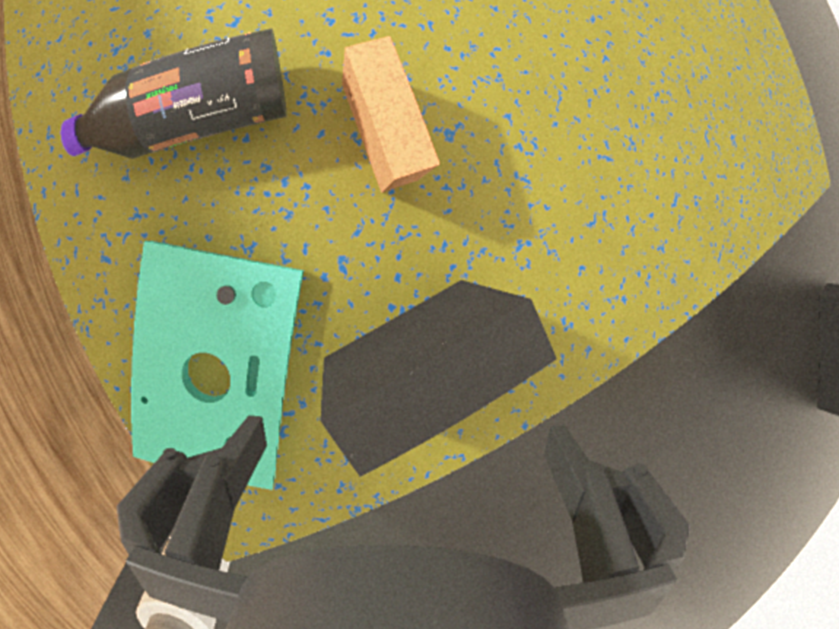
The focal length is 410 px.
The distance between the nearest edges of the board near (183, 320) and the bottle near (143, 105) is 6.2 centimetres.
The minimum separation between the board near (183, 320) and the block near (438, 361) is 2.7 centimetres.
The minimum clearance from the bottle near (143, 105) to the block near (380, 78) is 4.5 centimetres.
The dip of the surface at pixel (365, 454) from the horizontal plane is 0 degrees.
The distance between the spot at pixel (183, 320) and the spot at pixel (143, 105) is 15.5 centimetres.
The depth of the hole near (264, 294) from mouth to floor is 0.5 centimetres.
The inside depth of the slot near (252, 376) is 1.4 centimetres.
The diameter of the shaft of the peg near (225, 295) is 1.3 centimetres.
